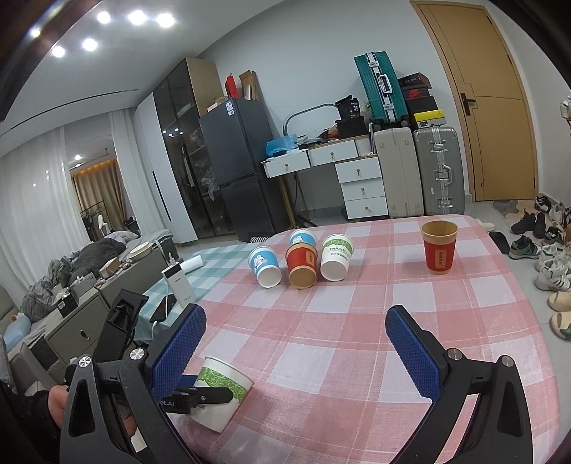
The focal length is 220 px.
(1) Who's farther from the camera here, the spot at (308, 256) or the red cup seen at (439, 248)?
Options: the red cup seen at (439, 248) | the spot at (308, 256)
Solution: the spot at (308, 256)
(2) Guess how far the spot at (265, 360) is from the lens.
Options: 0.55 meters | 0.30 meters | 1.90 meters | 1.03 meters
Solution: 0.30 meters
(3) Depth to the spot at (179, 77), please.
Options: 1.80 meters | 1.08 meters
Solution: 1.80 meters
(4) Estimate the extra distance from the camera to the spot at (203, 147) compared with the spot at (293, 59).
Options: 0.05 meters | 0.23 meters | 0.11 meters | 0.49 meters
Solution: 0.49 meters
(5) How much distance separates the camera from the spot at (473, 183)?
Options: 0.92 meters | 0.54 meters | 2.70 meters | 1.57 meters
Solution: 1.57 meters
